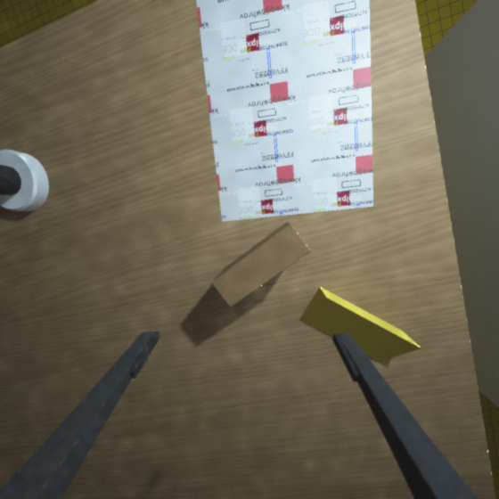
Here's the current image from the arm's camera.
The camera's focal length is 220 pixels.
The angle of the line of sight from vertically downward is 11°.
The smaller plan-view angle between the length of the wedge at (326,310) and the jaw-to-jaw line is 27°.
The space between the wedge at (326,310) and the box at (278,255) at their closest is 68 millimeters.
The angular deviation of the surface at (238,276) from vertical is 90°.
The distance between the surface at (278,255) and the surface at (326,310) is 117 millimeters.
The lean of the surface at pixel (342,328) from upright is 53°.
